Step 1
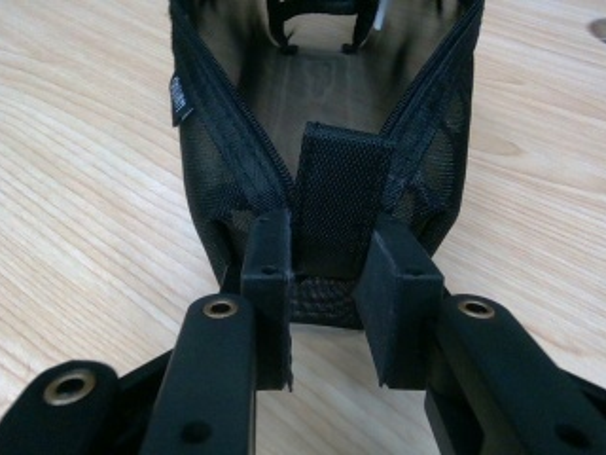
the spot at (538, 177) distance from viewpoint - 0.199m
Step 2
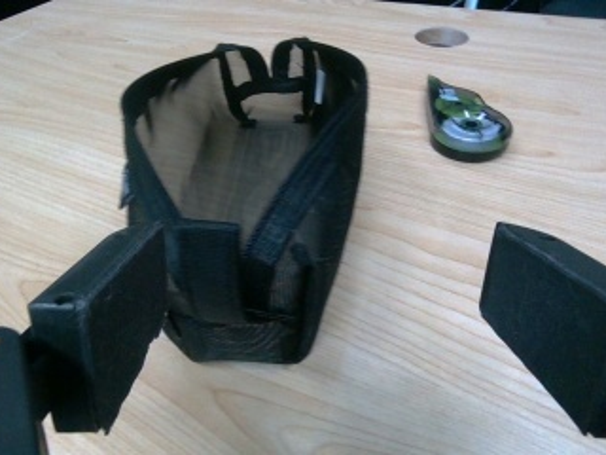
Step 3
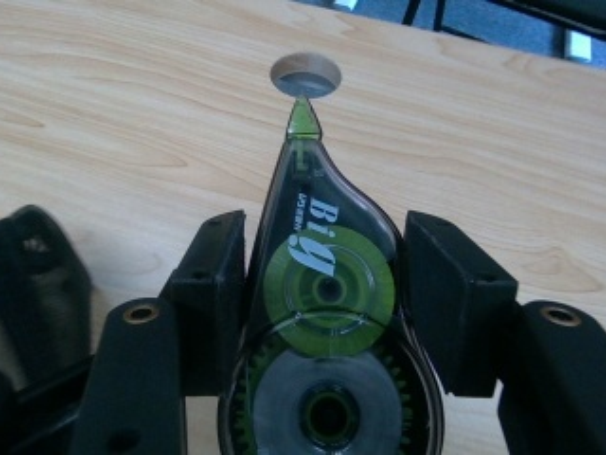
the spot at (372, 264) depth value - 0.085m
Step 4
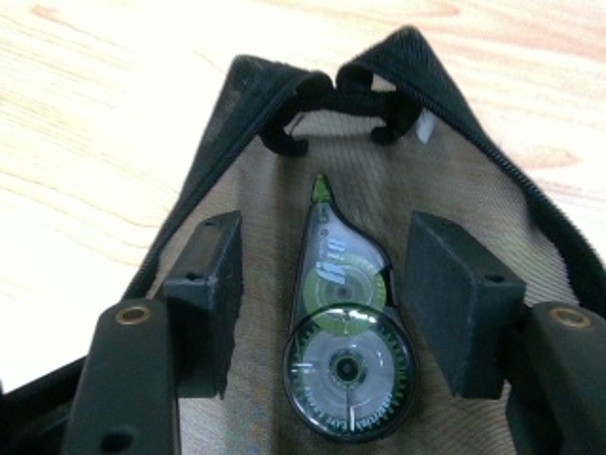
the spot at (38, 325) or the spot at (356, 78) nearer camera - the spot at (356, 78)
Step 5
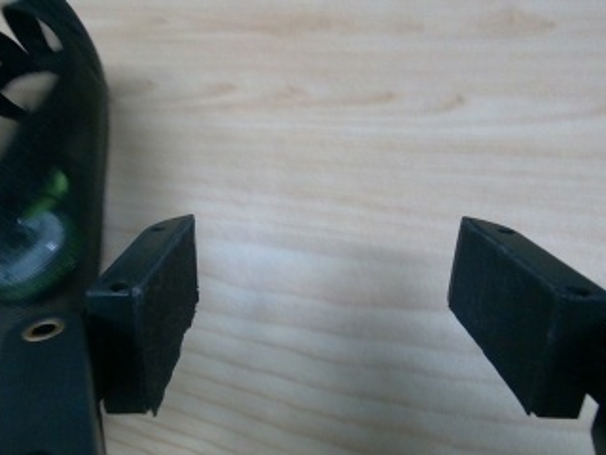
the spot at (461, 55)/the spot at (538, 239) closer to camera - the spot at (538, 239)
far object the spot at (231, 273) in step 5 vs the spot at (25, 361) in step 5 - the spot at (231, 273) in step 5
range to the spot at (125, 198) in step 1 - 0.184m
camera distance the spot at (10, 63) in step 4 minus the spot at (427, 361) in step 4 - 0.076m
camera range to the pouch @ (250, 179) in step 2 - 0.259m
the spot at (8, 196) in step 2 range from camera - 0.264m
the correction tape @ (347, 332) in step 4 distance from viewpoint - 0.131m
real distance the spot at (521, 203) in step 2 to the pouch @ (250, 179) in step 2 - 0.158m
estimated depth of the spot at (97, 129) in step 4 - 0.209m
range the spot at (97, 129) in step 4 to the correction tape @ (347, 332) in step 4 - 0.167m
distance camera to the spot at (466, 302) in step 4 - 0.075m
